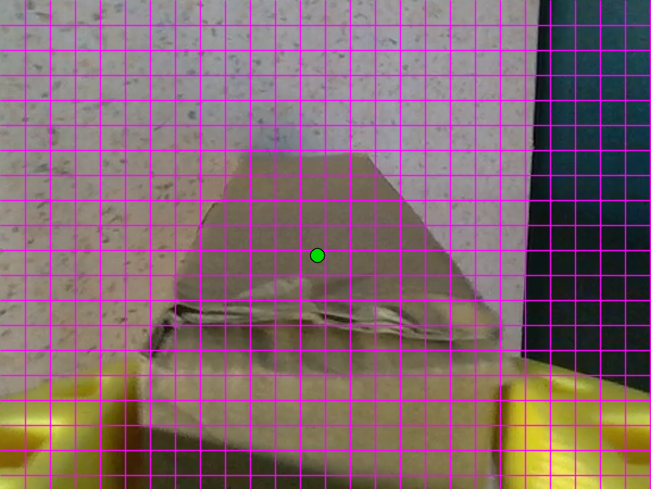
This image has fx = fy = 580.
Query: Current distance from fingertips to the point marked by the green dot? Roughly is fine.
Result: approx. 22 mm
